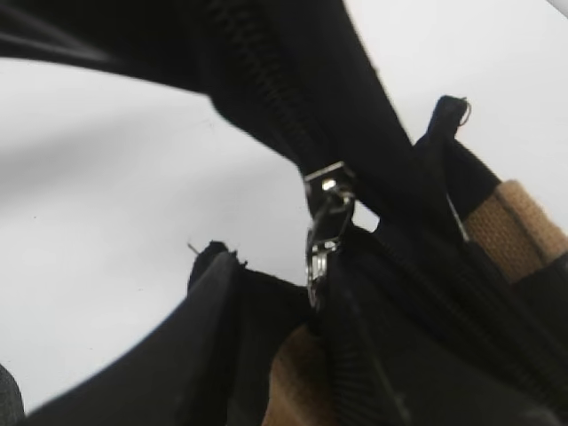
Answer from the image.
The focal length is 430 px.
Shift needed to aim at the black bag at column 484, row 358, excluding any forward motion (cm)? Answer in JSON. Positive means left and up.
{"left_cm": -5.0, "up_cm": -0.9}
